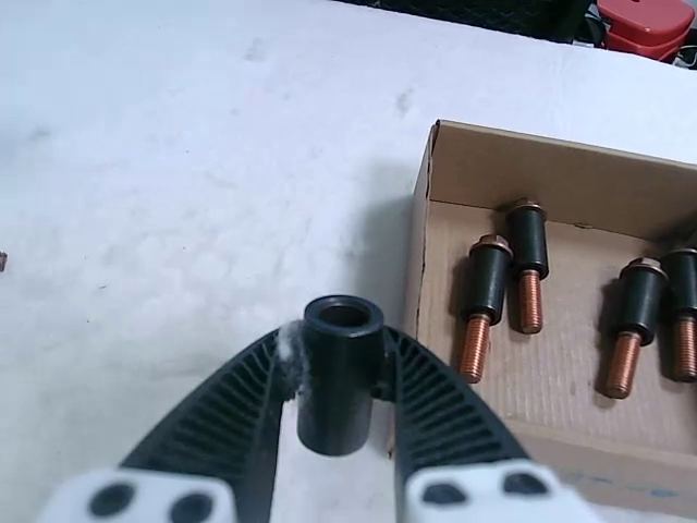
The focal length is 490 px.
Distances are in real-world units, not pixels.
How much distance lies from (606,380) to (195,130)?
0.874 ft

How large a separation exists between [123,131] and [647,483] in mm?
314

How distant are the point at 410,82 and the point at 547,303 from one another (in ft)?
0.684

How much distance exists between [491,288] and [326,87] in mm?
208

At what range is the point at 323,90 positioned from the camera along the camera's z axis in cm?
35.1

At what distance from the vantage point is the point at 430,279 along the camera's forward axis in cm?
24.2

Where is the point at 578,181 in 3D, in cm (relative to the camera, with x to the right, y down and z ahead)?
(11.0, -4.0, 24.5)

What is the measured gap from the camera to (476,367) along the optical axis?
204mm

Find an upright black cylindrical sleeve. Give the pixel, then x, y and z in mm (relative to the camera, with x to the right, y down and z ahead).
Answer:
[340, 386], at (-4, 30, 119)

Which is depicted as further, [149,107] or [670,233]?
[149,107]

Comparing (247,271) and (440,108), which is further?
(440,108)

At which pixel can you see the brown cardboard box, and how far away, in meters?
(545, 163), 0.239 meters

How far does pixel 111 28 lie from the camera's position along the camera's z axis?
371mm

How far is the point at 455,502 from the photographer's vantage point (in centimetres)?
7.6

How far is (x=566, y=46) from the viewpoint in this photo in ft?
1.413

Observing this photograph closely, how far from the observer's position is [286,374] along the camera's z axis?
11.8 centimetres

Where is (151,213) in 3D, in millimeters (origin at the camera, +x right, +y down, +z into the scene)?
(-109, -26, 262)

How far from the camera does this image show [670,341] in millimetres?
229

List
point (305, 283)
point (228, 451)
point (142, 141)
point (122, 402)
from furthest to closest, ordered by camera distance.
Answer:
point (142, 141) → point (305, 283) → point (122, 402) → point (228, 451)
